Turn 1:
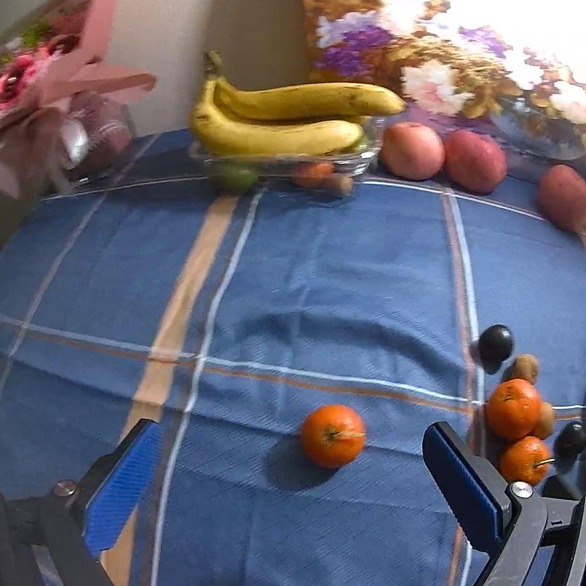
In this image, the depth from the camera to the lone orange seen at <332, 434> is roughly 16 cm.
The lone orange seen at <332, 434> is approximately 4 cm in width.
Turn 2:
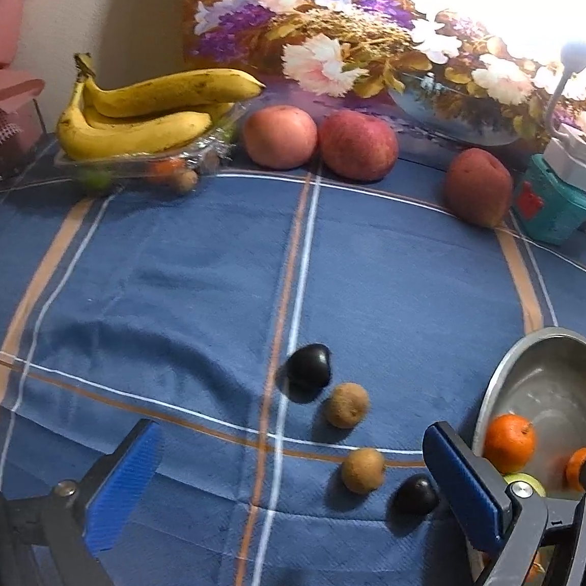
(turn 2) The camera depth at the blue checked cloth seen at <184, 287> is 21 cm.
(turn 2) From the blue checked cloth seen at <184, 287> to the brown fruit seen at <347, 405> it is 14 cm.
